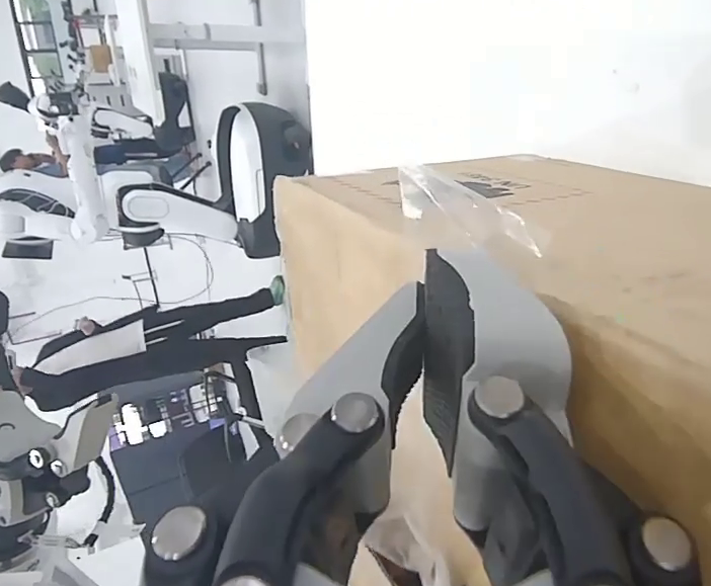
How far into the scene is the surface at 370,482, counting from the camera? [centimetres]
8.4 centimeters

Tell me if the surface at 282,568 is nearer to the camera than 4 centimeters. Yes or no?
no

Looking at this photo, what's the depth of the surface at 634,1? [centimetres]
20.6 centimeters

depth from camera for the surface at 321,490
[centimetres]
7.5 centimeters

